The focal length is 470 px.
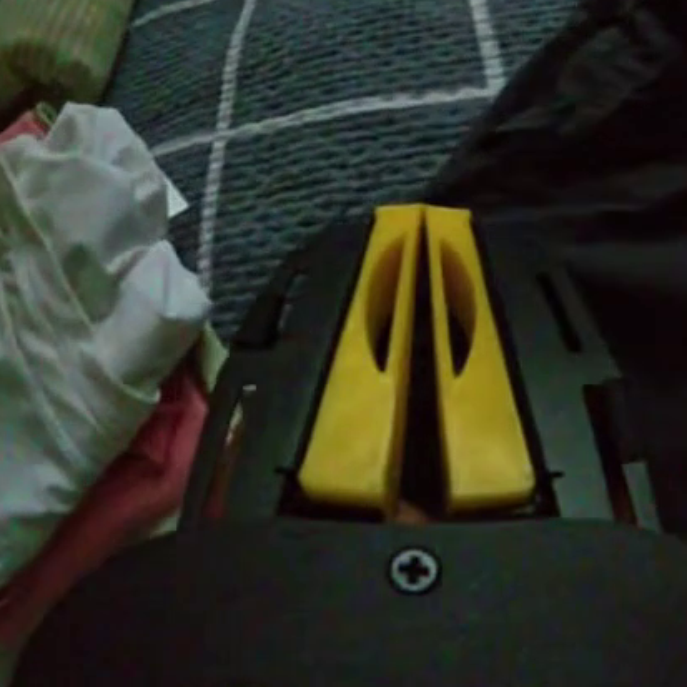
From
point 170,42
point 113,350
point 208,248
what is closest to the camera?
point 113,350

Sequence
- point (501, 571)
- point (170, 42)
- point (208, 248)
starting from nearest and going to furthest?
point (501, 571), point (208, 248), point (170, 42)

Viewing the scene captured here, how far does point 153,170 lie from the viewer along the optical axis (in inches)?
10.00

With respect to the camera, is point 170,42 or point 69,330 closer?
point 69,330

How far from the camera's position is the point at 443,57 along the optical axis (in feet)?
0.825

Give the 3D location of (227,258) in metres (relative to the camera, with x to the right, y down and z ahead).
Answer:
(-0.070, -0.048, 0.276)

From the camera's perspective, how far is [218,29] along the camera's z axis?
1.044ft

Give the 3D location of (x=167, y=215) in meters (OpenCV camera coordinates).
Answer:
(-0.106, -0.070, 0.263)

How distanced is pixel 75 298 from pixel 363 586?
19.8 cm

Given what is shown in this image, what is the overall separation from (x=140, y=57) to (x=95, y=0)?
0.213ft

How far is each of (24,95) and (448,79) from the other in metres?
0.333

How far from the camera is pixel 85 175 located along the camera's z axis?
0.205 m

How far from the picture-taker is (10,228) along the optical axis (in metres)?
0.201

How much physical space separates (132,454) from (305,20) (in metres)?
0.302

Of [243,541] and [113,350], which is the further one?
[113,350]

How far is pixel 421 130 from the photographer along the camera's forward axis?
24.7 cm

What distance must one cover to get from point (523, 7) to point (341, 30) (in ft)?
0.421

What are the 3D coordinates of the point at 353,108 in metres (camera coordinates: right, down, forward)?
(0.003, -0.142, 0.264)

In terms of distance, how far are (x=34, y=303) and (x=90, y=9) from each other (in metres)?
0.268

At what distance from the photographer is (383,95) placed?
258 millimetres

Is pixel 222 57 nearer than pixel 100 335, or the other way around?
pixel 100 335

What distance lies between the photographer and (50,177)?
200 mm

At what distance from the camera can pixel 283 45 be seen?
0.291 metres
